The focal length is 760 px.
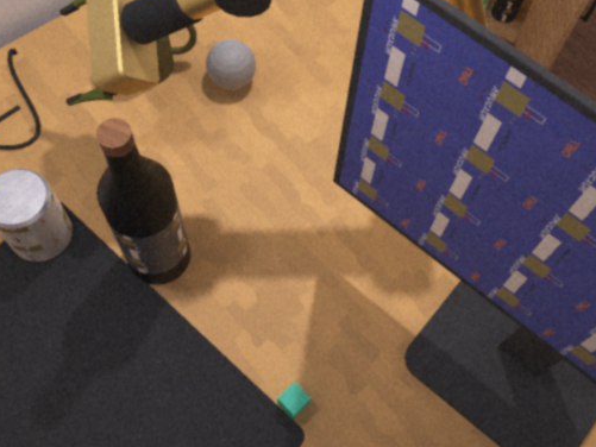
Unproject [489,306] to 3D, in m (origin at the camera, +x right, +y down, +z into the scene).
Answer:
(0.234, 0.101, 0.918)

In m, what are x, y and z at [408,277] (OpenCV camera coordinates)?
(0.138, 0.067, 0.940)

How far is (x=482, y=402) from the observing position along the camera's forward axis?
87.2cm

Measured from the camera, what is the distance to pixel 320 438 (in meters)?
0.86

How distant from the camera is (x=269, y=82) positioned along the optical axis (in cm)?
104.6

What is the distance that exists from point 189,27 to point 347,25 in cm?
24.1

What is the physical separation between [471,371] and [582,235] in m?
0.34

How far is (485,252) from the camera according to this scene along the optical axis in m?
0.72

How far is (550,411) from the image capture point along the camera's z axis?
870 millimetres

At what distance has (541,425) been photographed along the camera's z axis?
86.4cm

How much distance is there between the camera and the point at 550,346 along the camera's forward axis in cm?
77.7

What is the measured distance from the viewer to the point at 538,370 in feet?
2.84

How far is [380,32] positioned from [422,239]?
0.924 ft

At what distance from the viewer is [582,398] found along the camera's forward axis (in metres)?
0.88

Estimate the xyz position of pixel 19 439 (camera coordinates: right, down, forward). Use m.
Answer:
(-0.304, 0.236, 0.851)
